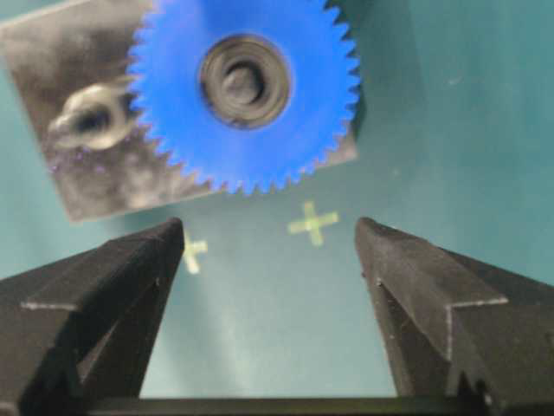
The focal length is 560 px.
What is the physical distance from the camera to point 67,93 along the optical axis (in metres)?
0.263

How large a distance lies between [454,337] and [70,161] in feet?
0.737

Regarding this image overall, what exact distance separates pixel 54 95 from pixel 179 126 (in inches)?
3.55

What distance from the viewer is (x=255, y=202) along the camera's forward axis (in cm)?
30.0

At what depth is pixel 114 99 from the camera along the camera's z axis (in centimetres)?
23.8

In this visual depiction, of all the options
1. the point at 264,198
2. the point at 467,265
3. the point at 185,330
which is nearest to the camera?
the point at 467,265

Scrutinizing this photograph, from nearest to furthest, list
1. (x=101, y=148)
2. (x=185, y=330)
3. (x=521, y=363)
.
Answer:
(x=521, y=363)
(x=101, y=148)
(x=185, y=330)

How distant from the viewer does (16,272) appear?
1.067ft

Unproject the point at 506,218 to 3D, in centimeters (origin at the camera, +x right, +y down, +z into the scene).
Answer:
(12.1, 0.1, 29.3)

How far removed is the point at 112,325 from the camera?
0.118 m

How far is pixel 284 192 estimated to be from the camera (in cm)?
29.7

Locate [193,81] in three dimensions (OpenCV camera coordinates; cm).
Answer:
(-2.9, -4.9, 20.6)

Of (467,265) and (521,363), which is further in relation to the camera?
(467,265)

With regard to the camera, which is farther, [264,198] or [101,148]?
[264,198]

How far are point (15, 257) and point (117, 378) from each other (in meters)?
0.233

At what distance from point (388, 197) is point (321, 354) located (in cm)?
10.1

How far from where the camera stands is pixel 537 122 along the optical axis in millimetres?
276

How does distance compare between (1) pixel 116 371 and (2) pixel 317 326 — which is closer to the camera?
(1) pixel 116 371

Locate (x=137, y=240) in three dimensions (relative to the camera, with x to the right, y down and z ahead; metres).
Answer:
(-0.031, 0.006, 0.129)

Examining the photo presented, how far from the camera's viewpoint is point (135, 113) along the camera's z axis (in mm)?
260

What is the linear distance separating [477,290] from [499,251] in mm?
220

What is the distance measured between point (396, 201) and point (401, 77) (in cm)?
6.3

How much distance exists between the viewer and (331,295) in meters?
0.315
